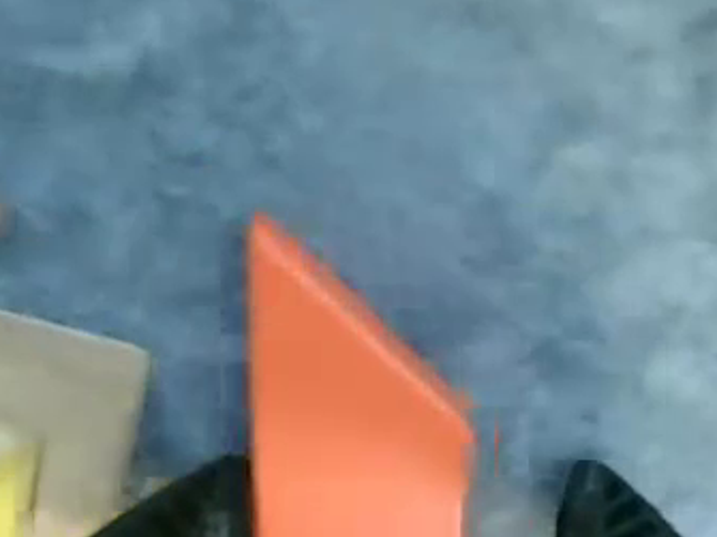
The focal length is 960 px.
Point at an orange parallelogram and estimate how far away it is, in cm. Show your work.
Location: (356, 488)
Edge pixels: (253, 481), (469, 476)
Size in the image = sqrt((469 - 253)^2 + (481 - 476)^2) = 216 px
Actual size ≈ 2.5 cm
Distance from the camera = focal length * actual size / size in the image = 960 * 2.5 / 216 = 11.1 cm
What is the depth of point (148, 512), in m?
0.11
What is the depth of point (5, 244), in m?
0.11
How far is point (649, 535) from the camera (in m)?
0.10
